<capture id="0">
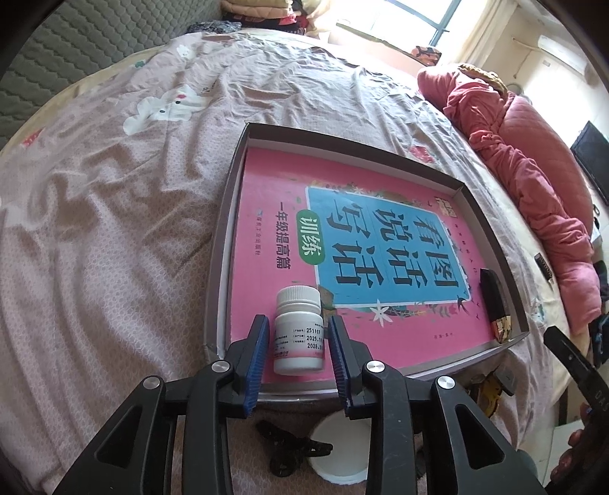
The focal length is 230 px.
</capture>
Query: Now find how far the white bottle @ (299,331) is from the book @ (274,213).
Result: 10.3 cm
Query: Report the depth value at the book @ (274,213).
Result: 18.2 cm
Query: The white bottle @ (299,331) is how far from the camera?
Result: 11.2 cm
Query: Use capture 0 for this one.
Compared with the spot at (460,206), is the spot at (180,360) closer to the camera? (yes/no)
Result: yes
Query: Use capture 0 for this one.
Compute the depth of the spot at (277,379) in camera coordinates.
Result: 11.9 cm
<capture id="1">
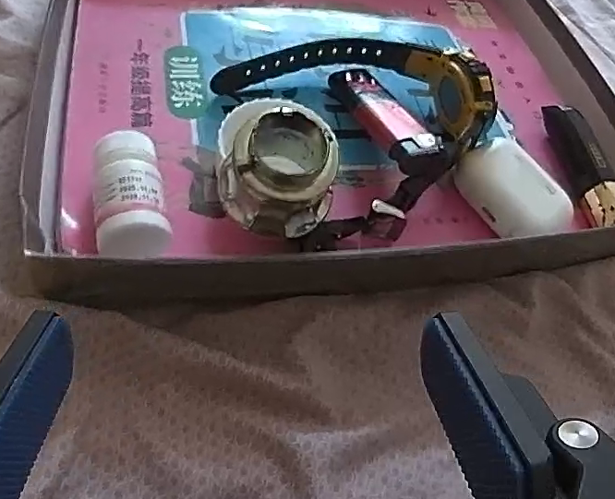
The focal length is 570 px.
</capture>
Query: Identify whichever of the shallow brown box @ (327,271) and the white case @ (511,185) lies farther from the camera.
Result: the white case
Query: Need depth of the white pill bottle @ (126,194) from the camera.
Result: 19.0 cm
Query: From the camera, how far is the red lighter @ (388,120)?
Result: 24.3 cm
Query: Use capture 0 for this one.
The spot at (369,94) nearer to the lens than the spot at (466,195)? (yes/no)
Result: no
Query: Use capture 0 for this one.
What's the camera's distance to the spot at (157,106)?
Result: 22.8 cm
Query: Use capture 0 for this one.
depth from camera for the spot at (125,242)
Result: 14.0 cm
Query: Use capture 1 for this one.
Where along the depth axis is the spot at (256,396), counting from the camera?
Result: 19.4 cm
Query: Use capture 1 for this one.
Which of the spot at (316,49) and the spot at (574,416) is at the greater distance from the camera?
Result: the spot at (316,49)
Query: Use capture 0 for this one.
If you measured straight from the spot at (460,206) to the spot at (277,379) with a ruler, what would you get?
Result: 32.2 cm
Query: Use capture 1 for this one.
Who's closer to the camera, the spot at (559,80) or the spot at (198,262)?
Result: the spot at (198,262)
